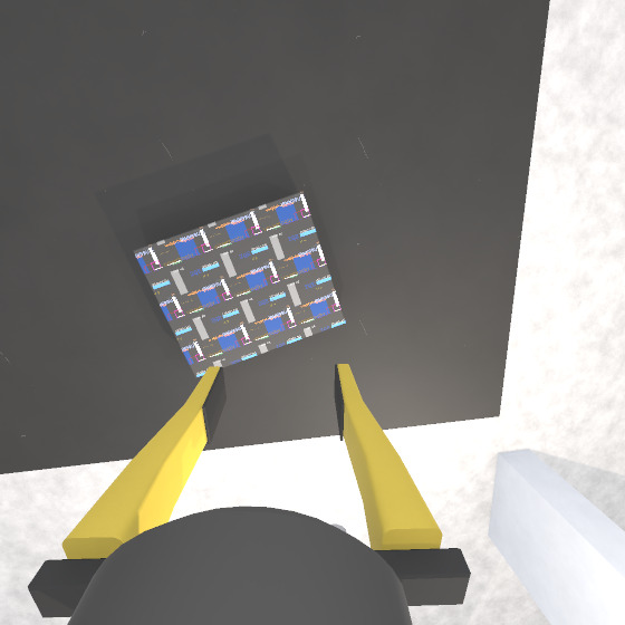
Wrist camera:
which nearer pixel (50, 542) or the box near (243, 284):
box near (243, 284)
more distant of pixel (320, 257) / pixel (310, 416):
pixel (310, 416)
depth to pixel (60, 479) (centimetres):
108
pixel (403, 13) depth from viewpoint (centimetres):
33
